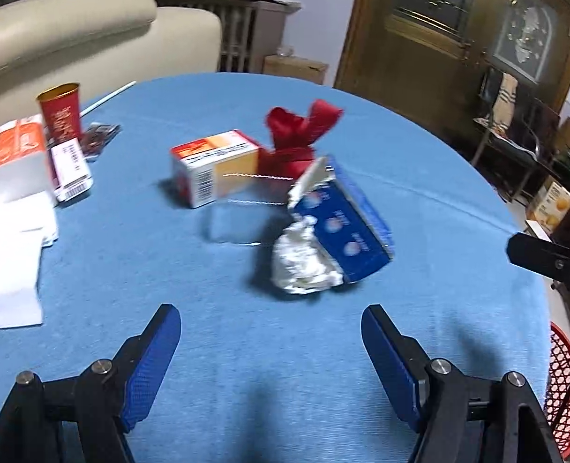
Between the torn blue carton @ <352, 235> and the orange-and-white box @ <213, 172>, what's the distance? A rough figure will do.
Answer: ~5 in
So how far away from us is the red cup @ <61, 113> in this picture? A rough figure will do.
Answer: ~11 in
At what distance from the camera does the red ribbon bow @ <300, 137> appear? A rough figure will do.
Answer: ~10 in
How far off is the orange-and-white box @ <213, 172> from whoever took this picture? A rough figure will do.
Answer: ~10 in
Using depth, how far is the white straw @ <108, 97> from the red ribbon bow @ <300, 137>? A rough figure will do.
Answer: ~18 in
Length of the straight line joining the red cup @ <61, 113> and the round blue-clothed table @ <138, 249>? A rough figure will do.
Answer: ~10 in
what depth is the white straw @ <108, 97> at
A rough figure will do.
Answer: ~18 in
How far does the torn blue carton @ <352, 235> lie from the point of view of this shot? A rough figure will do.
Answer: ~8 in
